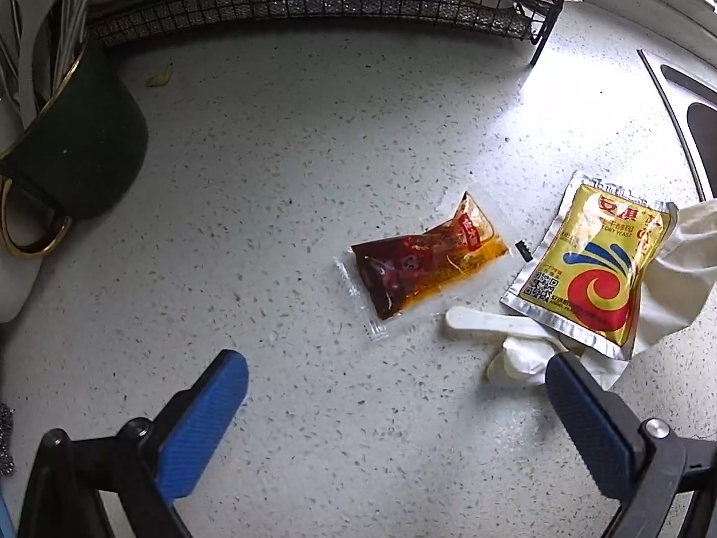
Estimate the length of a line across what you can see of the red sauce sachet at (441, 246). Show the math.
Actual span ≈ 8.1 cm
Edge pixels: (364, 285), (489, 223)
Apparent span = √((489 - 364)² + (285 - 223)²) = 140 px
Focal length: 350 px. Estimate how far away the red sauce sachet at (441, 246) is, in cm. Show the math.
Depth = focal length × actual span / apparent span = 350 × 8.1 / 140 = 20.2 cm
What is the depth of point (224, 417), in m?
0.08
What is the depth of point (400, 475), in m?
0.17
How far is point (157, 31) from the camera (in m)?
0.23
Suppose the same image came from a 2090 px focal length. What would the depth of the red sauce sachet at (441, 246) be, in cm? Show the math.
Depth = focal length × actual span / apparent span = 2090 × 8.1 / 140 = 120.9 cm
